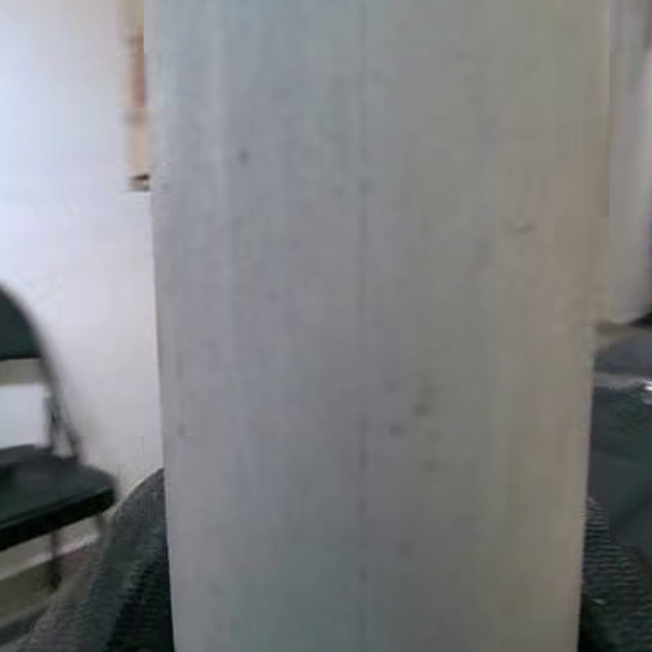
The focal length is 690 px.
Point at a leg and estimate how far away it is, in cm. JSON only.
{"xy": [375, 409], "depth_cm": 5.4}
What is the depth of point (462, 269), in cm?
5.6
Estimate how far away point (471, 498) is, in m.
0.055
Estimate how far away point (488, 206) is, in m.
0.057
